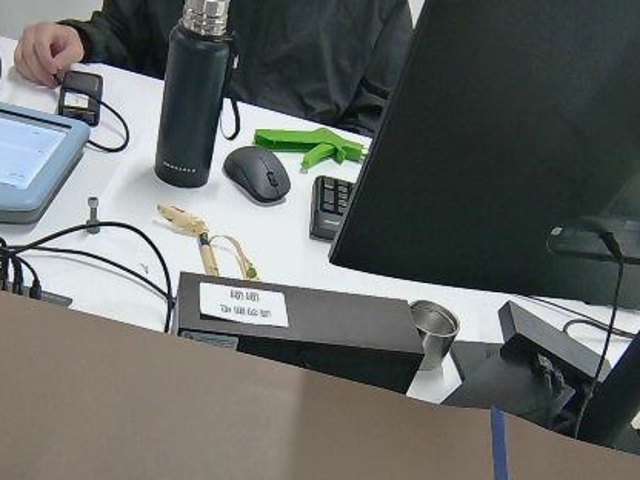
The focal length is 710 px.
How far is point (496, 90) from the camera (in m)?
0.495
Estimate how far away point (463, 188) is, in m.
0.553
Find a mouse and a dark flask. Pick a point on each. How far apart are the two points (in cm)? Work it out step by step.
Mouse: at (251, 166), depth ≈ 92.2 cm
Dark flask: at (197, 40), depth ≈ 78.7 cm
Difference in the image plane ≈ 11.8 cm
Depth difference = 92.2 - 78.7 = 13.5 cm
Total distance = sqrt(difference in the image plane^2 + depth difference^2) = sqrt(11.8^2 + 13.5^2) = 17.9 cm
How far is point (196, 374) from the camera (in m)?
0.514
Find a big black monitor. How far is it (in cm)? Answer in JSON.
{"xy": [563, 113], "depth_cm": 51.2}
